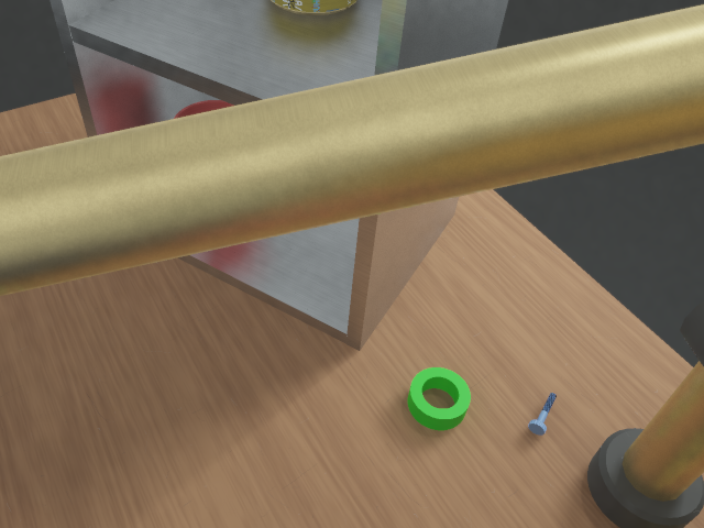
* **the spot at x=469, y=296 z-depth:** 67.4 cm
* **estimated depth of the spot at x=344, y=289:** 64.9 cm
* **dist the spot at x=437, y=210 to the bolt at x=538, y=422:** 22.5 cm
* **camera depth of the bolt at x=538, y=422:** 56.5 cm
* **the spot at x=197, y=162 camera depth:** 20.1 cm
